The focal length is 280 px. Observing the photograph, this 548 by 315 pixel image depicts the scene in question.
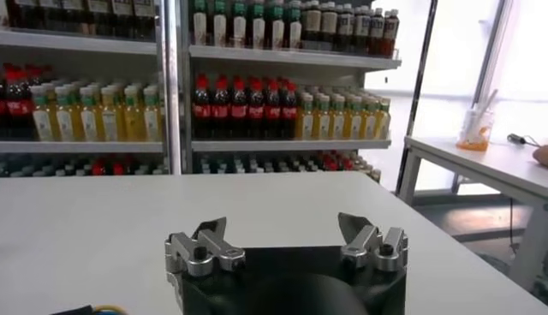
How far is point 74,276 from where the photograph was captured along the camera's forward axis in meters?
0.321

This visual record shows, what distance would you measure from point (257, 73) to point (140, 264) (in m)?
1.219

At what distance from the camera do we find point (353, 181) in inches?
24.95

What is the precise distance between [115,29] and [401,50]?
4.983ft

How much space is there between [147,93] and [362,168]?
990 mm

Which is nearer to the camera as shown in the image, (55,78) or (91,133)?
(91,133)

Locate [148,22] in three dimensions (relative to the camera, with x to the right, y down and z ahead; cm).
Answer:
(-46.6, -50.0, 102.0)

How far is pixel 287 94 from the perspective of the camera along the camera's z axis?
1.164 metres

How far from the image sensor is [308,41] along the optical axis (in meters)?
1.148

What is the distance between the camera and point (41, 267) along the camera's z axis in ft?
1.084

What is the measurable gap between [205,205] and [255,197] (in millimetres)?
95

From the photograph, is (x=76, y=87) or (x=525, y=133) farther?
(x=525, y=133)

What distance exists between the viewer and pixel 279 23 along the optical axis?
1.091 meters

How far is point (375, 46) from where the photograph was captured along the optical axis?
1.221 m

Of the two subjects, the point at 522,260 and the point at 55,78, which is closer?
the point at 522,260

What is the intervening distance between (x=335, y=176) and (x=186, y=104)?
66.9cm

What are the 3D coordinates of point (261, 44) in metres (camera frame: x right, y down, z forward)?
(-0.062, -0.458, 1.111)

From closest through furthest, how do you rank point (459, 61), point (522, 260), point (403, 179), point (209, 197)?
point (209, 197), point (522, 260), point (403, 179), point (459, 61)

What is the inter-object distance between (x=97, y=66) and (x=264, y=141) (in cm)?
84.5

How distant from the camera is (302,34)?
1.145 m

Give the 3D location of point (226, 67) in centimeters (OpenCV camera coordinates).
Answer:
(-24.7, -45.4, 137.6)

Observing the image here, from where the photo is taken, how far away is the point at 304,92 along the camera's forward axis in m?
1.264

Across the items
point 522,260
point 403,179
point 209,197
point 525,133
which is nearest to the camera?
point 209,197
